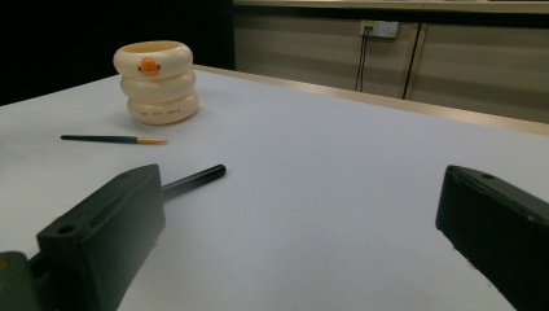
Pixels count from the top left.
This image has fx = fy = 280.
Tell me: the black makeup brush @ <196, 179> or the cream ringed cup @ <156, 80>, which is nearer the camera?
black makeup brush
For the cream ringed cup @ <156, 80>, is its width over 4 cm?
Yes.
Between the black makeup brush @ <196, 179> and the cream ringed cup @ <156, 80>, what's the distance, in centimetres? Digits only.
16.6
